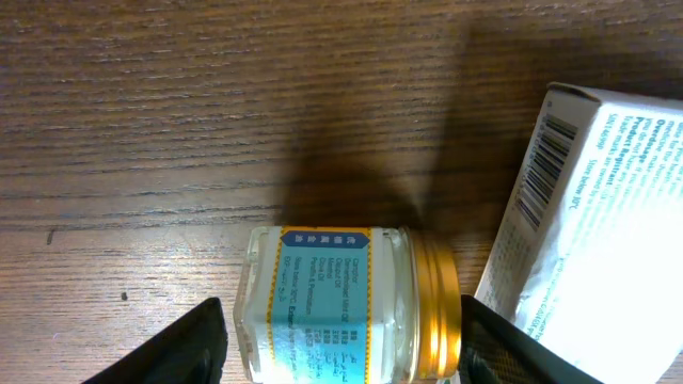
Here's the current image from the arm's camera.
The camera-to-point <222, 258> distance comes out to 12 cm.
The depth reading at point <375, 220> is 11 cm.
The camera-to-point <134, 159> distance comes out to 11 cm.
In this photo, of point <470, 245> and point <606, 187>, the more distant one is point <470, 245>.
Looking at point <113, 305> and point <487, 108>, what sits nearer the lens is point <487, 108>.
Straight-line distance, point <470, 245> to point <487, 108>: 4 cm.
